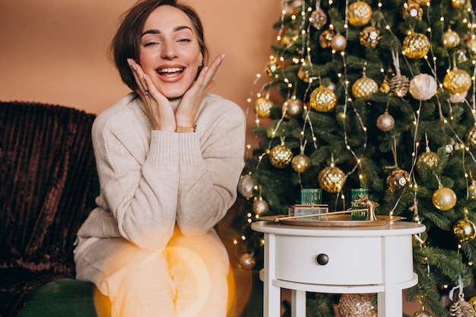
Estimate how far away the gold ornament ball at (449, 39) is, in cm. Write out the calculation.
Opposite edges: (450, 28), (450, 47)
Physical span ≈ 6.5 cm
Span in pixels = 47 − 28 = 19 px
Focal length ≈ 500 px
Distance from the camera = focal length × physical span ÷ span in pixels = 500 × 6.5 ÷ 19 = 171.1 cm
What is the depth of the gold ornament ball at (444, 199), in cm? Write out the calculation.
Opposite edges: (431, 199), (456, 199)
Physical span ≈ 7.4 cm
Span in pixels = 456 − 431 = 25 px
Distance from the camera = focal length × physical span ÷ span in pixels = 500 × 7.4 ÷ 25 = 148.0 cm
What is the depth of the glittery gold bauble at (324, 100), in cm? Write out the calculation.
Opposite edges: (309, 99), (337, 99)
Physical span ≈ 9.5 cm
Span in pixels = 337 − 309 = 28 px
Distance from the camera = focal length × physical span ÷ span in pixels = 500 × 9.5 ÷ 28 = 169.6 cm
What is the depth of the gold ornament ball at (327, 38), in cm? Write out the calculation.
Opposite edges: (326, 29), (326, 48)
Physical span ≈ 6.7 cm
Span in pixels = 48 − 29 = 19 px
Distance from the camera = focal length × physical span ÷ span in pixels = 500 × 6.7 ÷ 19 = 176.3 cm
